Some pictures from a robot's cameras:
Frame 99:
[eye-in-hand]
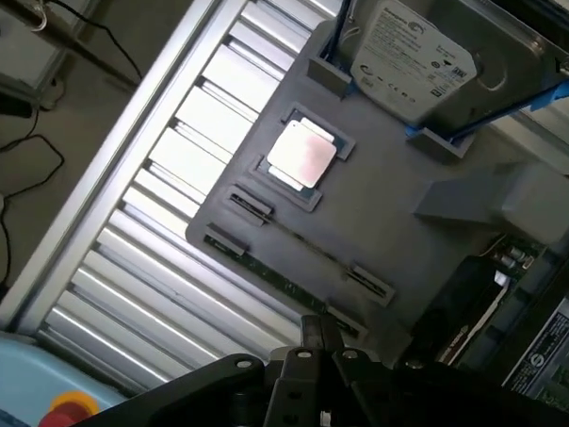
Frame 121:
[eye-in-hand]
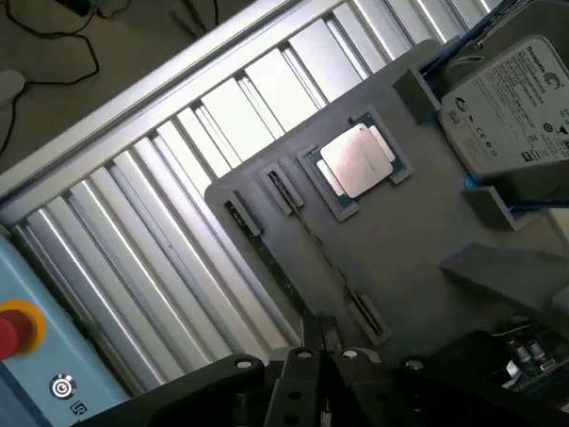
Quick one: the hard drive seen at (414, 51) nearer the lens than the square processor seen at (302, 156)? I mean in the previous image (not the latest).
yes
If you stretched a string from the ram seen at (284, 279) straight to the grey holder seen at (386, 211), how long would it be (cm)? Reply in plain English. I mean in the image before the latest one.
The distance is about 9.7 cm.
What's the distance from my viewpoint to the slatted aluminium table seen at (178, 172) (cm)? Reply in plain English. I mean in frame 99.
The depth is 30.0 cm.
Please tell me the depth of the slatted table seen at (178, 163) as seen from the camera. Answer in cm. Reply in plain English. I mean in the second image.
Its depth is about 28.1 cm.
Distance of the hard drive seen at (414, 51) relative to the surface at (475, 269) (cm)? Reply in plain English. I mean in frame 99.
Around 14.5 cm, point to point.
